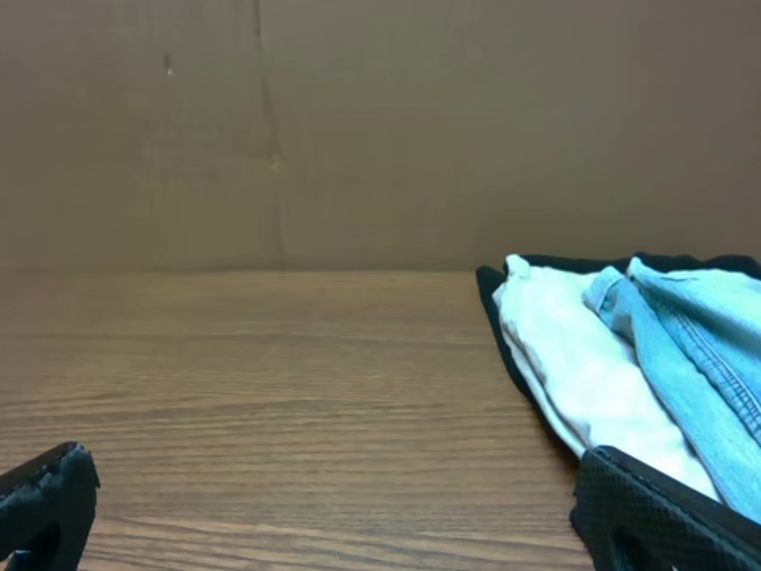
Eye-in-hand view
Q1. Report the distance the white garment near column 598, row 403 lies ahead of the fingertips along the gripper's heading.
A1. about 19.6 centimeters

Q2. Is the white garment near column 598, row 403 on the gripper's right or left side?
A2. right

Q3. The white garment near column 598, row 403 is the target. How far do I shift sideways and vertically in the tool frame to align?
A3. right by 16.8 centimeters and down by 13.6 centimeters

